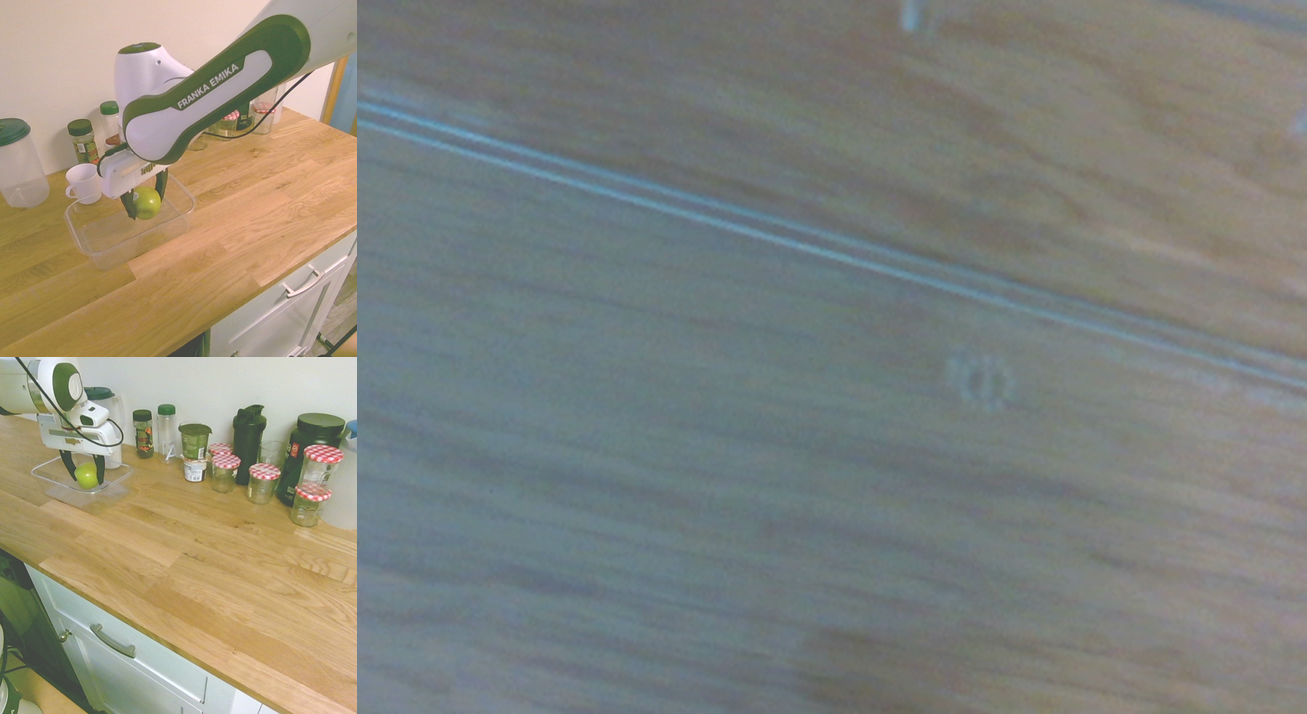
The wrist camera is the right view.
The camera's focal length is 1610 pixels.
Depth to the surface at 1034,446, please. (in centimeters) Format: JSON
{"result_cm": 21.6}
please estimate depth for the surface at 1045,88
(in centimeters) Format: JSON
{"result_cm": 22.5}
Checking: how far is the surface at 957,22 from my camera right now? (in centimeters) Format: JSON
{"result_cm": 22.7}
